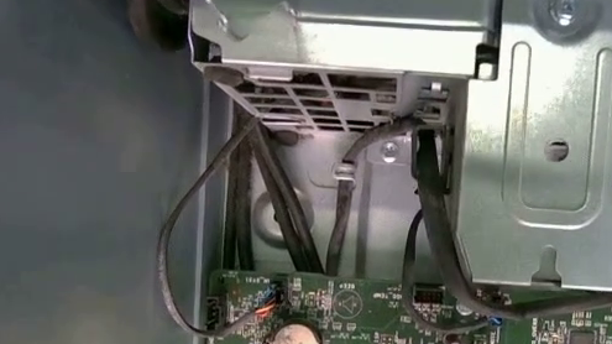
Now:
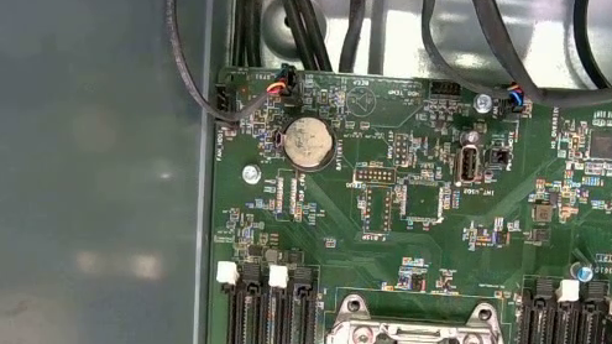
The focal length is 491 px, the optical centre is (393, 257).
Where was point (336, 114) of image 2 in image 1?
[324, 316]
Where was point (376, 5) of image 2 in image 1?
[363, 199]
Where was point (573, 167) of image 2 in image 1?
out of view
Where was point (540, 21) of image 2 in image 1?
hidden
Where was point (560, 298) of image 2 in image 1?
out of view
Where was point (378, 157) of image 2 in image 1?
out of view
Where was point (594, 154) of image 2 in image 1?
out of view
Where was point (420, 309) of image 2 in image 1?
out of view
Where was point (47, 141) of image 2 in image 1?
out of view
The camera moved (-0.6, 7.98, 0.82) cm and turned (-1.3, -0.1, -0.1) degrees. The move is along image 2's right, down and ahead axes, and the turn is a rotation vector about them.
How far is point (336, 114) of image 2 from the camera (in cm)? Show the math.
Same point in image 1: (324, 316)
Lens distortion: small
With the camera's turn undone = (324, 316) rotated by (1.3, 0.1, 0.1) degrees = (325, 305)
Parallax in y = 305 - 114 = 191 px
Pixels from centre = 305 - 257 = 48 px
Depth = (focal length · move down - pixels from centre · move ahead) / parallax = (491 · 7.98 - 48 · 0.82) / 191 = (3918.18 - 39.36) / 191 = 3878.82 / 191 = 20.3 cm
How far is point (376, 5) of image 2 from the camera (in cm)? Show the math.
Same point in image 1: (363, 199)
Lens distortion: small
With the camera's turn undone = (363, 199) rotated by (1.3, 0.1, 0.1) degrees = (364, 188)
Parallax in y = 188 - 5 = 183 px
Pixels from centre = 188 - 257 = -69 px
Depth = (focal length · move down - pixels from centre · move ahead) / parallax = (491 · 7.98 - (-69) · 0.82) / 183 = (3918.18 - (-56.58)) / 183 = 3974.76 / 183 = 21.7 cm
